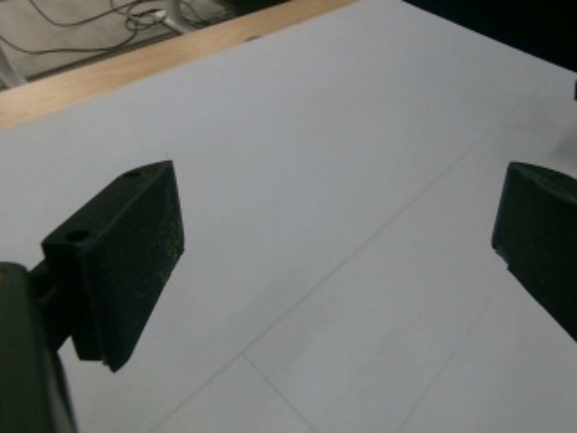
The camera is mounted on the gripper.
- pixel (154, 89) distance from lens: 0.410 meters
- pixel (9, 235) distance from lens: 0.283 meters
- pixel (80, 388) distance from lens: 0.216 meters
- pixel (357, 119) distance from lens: 0.389 meters
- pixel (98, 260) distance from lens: 0.068 meters
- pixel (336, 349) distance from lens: 0.231 meters
